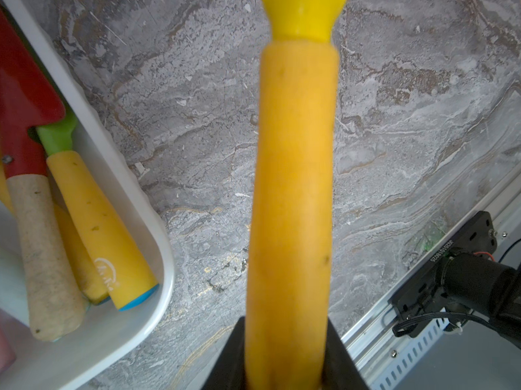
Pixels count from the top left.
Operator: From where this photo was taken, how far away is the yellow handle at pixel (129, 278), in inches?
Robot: About 5.4 inches.
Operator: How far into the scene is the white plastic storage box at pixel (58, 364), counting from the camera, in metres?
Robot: 0.134 metres or so.
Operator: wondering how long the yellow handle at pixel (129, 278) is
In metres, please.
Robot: Best guess, 0.099 metres.
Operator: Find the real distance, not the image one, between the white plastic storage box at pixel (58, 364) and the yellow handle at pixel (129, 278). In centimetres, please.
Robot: Around 6.4 centimetres.
